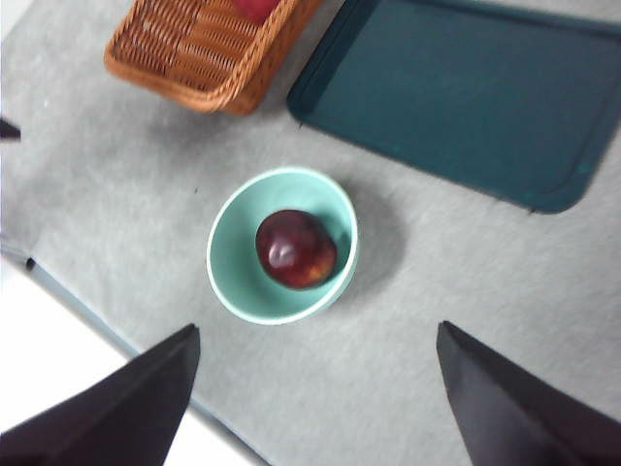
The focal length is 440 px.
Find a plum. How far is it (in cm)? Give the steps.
Pixel: (296, 249)
Edges: (269, 215), (318, 283)
Apparent size = sqrt((318 - 269)^2 + (283 - 215)^2) = 84 px
Actual size: about 6.3 cm
Distance from the camera = focal length * actual size / apparent size = 440 * 6.3 / 84 = 33.0 cm
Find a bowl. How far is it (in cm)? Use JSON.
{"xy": [230, 254], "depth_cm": 35.6}
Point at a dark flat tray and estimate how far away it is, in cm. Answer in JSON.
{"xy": [466, 97], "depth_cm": 36.1}
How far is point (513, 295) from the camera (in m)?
0.303
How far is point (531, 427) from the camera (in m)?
0.077
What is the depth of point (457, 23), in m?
0.388
